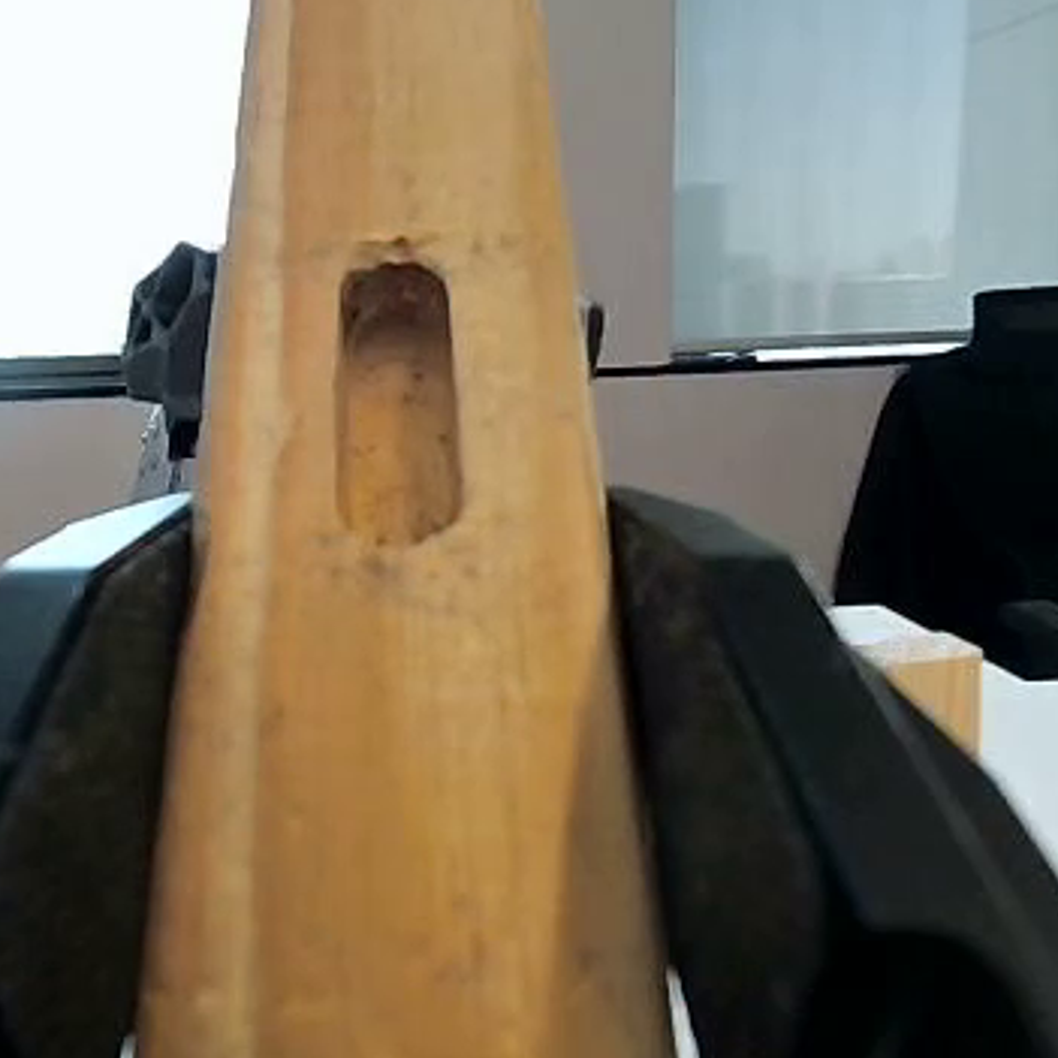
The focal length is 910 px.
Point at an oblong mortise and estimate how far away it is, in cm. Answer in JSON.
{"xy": [402, 492], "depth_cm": 9.0}
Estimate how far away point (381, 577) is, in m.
0.082
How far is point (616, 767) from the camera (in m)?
0.077
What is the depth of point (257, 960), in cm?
7.0
